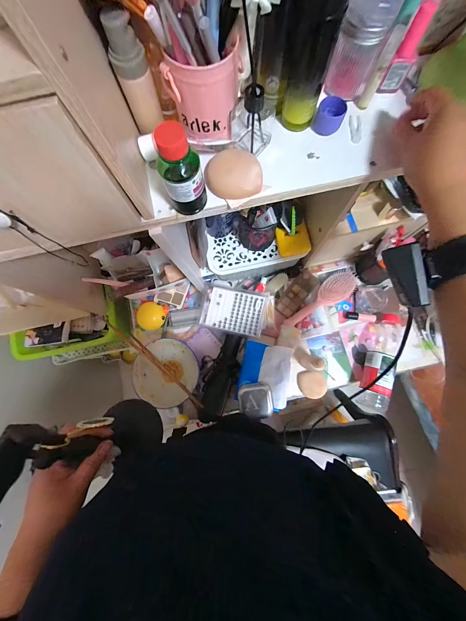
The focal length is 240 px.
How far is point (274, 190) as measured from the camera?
1.024 feet

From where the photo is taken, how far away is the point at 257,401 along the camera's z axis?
48.6 centimetres

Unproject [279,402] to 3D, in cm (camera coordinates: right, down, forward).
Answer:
(9.6, 19.2, 50.6)

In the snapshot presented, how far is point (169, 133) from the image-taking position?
0.723 ft

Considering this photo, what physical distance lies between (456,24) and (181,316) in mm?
634

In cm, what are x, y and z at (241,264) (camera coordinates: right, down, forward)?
(1.8, -10.5, 55.1)

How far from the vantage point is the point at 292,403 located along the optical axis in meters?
1.127

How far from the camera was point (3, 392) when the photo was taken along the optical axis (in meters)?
0.605

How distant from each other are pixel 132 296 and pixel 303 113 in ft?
1.614

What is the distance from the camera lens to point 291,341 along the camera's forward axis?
567mm

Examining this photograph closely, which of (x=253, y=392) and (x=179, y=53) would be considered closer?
(x=179, y=53)

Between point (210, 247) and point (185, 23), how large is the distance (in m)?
0.362

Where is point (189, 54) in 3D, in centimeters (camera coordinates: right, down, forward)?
(-4.1, -23.8, 22.5)

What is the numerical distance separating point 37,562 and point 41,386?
55.2 centimetres

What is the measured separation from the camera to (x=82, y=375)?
2.647 ft

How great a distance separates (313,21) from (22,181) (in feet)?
1.020

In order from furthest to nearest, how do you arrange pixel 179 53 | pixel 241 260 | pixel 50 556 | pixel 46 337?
pixel 46 337, pixel 241 260, pixel 50 556, pixel 179 53

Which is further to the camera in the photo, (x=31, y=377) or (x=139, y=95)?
(x=31, y=377)

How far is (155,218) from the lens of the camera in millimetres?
310

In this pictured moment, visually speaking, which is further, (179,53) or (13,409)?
(13,409)

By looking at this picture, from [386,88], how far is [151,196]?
344mm

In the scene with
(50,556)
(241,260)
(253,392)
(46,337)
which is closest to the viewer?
(50,556)

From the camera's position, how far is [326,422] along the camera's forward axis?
3.608 feet
